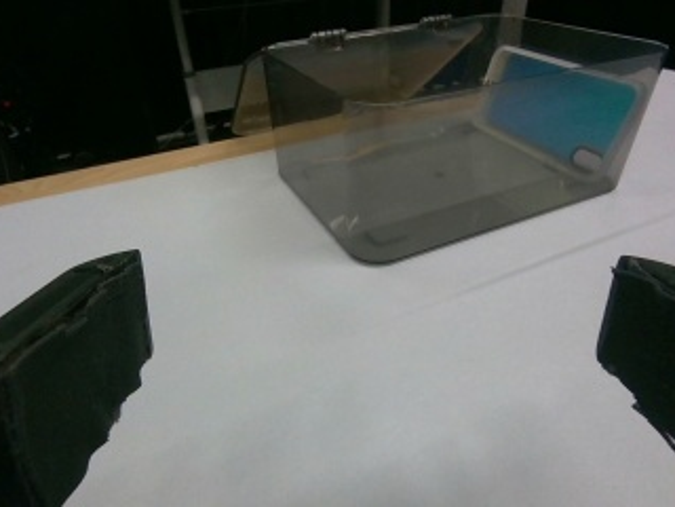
For this image, determine the depth of the smoky box at column 454, row 127. Write "none" for anything that's not in the picture.
=> The camera is 24.3 cm from the smoky box at column 454, row 127.
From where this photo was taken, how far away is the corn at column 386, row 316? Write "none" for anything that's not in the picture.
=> none
is the camera less than 60 cm away from the surface at column 58, row 254
True or false?
=> true
The surface at column 467, row 292 vs the surface at column 444, row 467: is the first one nearer the camera? True or false?
=> false
